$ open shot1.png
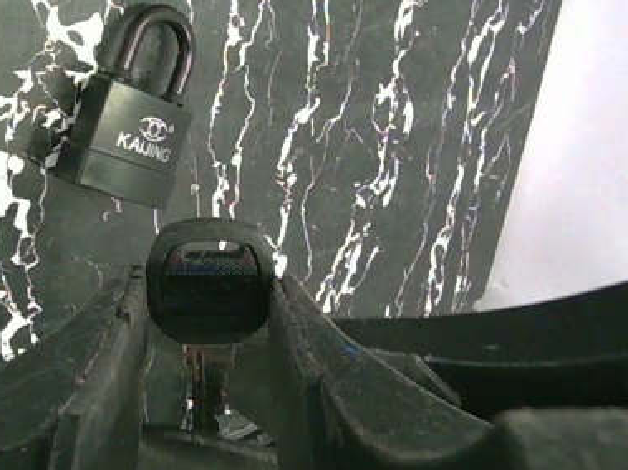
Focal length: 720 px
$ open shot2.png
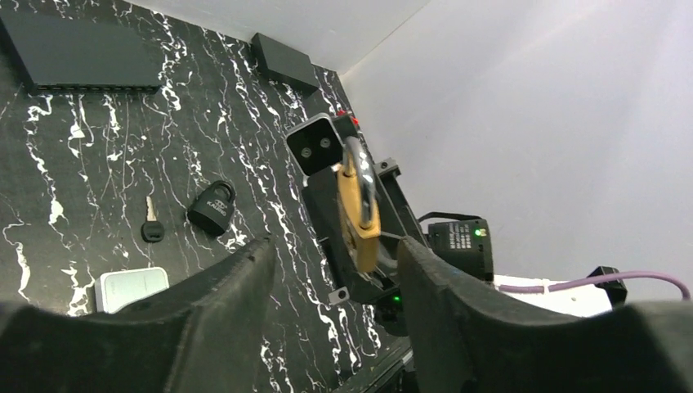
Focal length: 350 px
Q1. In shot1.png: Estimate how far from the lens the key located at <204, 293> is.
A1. 14.1 centimetres

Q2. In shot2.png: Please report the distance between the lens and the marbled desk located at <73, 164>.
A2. 41.8 centimetres

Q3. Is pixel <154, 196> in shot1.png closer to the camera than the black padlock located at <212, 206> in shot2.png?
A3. Yes

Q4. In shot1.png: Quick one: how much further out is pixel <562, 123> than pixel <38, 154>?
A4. 39.9 centimetres

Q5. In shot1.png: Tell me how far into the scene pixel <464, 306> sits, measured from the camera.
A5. 71.9 centimetres

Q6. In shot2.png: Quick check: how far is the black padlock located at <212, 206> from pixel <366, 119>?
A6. 61.4 centimetres

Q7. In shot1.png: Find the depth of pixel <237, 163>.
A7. 39.6 centimetres

